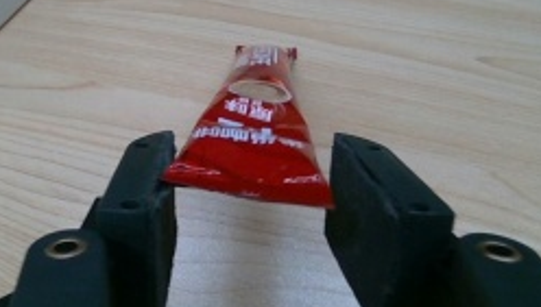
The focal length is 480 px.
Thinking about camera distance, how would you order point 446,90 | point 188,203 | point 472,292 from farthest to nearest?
point 446,90
point 188,203
point 472,292

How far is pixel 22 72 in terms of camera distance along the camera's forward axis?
0.198 meters

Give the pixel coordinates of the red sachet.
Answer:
[251,138]

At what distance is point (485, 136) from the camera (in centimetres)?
19.1

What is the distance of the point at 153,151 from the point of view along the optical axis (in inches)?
3.66

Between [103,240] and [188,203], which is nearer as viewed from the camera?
[103,240]

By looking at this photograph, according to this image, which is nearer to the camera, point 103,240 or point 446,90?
point 103,240

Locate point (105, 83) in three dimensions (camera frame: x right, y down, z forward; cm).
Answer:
(-7.1, -3.0, 19.7)

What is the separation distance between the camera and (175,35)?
218mm

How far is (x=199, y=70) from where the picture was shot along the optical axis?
0.672 feet

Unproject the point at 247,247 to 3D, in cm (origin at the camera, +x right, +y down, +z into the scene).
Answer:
(-0.8, 3.1, 15.5)

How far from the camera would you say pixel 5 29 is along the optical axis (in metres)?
0.216

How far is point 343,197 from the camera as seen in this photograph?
0.320ft

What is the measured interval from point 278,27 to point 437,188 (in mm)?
104

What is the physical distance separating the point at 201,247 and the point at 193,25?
11.7 centimetres

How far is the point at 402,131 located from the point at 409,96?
20mm

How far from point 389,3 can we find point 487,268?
0.195m

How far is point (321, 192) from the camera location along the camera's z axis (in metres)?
0.085
